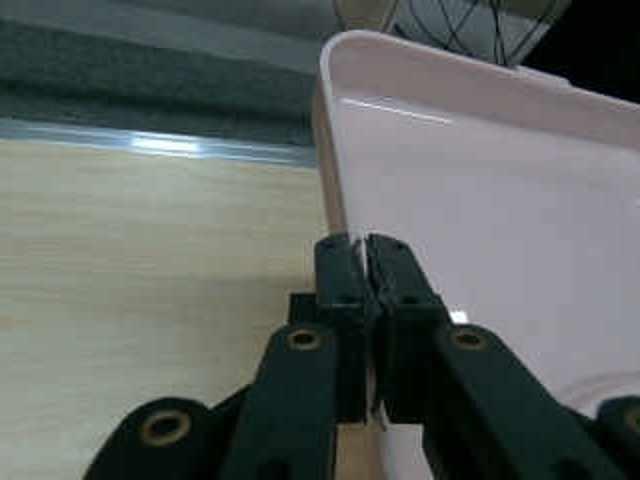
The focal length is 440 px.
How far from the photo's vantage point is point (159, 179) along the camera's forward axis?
0.880 feet

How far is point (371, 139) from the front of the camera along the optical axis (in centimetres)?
20.5

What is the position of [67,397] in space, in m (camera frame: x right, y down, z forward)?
(-0.110, 0.068, 0.188)

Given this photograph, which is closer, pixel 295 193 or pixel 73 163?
pixel 73 163

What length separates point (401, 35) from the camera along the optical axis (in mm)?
1831

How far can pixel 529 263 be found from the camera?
202 millimetres

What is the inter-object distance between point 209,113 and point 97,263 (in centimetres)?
107.6

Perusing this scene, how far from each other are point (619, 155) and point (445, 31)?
71.55 inches

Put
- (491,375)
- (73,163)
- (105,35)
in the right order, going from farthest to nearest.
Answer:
1. (105,35)
2. (73,163)
3. (491,375)

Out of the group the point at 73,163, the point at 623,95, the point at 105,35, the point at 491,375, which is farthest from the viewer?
the point at 105,35

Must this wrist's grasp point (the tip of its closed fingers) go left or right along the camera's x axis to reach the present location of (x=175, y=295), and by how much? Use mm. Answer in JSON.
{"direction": "left", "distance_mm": 87}

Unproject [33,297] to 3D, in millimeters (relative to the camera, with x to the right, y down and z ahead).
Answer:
(-137, 27, 207)

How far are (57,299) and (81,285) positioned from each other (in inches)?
0.48

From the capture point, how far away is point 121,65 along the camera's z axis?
121.6 centimetres

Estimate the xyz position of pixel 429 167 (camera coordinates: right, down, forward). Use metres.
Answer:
(0.053, -0.035, 0.210)

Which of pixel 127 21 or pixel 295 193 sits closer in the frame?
pixel 295 193

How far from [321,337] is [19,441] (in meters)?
0.170

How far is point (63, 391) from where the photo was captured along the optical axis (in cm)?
18.8

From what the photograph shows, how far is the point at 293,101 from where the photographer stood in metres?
1.367

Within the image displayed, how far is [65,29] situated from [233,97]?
50.1 cm

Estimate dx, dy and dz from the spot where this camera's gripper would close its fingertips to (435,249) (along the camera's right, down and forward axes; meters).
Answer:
(0.039, -0.004, 0.075)

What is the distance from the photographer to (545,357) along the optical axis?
179 mm

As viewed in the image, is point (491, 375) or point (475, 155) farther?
point (475, 155)

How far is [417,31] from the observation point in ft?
6.220

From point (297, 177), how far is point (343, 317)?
0.766 feet

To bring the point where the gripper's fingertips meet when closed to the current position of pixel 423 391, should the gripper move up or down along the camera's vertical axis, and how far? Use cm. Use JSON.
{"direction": "down", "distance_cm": 2.0}

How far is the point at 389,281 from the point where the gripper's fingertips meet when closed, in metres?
0.025
